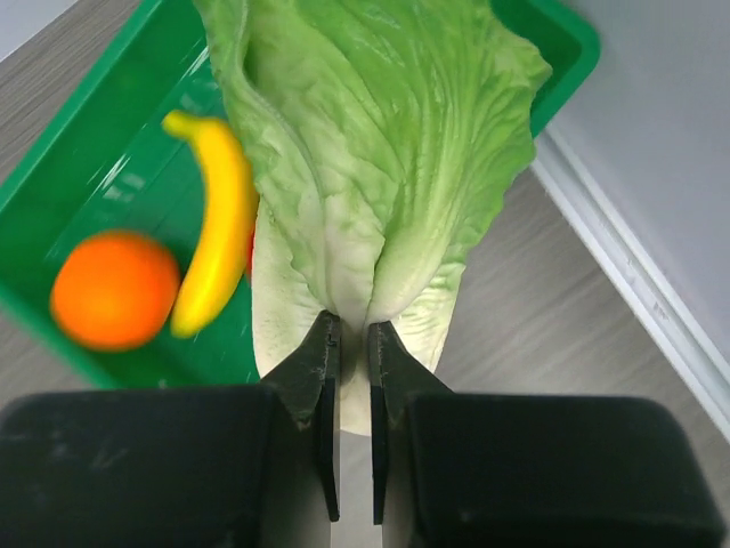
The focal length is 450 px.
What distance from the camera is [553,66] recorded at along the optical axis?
11.58 inches

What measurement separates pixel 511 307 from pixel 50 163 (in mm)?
337

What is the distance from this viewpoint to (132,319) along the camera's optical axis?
289 mm

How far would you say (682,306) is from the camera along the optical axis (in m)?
0.326

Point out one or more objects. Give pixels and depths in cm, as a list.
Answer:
- cabbage (366, 148): 13.1 cm

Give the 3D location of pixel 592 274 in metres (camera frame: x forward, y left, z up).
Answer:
(0.331, -0.168, -0.001)

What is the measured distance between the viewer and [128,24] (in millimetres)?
276

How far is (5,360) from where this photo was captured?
35.5 cm

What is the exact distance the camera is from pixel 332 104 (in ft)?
0.429

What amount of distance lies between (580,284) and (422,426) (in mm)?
331

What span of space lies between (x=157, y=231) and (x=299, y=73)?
0.256 m

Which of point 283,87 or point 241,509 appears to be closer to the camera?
point 241,509

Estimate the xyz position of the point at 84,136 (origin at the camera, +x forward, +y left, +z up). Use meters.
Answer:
(0.305, 0.195, 0.095)

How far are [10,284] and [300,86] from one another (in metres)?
0.280

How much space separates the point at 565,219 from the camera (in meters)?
0.333

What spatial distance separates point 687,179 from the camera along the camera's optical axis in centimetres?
27.9

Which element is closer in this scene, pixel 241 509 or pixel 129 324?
pixel 241 509

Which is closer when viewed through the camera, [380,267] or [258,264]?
[380,267]
